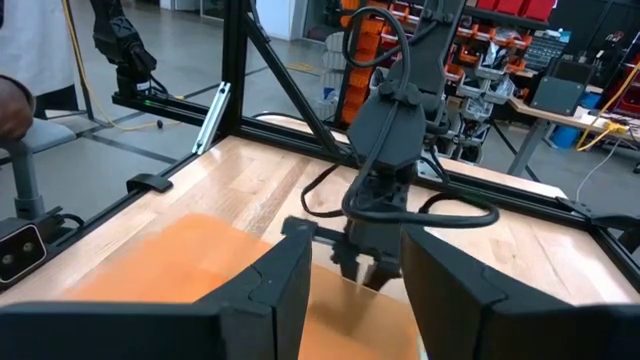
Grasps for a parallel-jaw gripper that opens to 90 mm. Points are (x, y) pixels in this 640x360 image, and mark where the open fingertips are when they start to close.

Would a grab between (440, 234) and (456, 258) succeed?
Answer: Yes

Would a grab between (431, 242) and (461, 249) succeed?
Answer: No

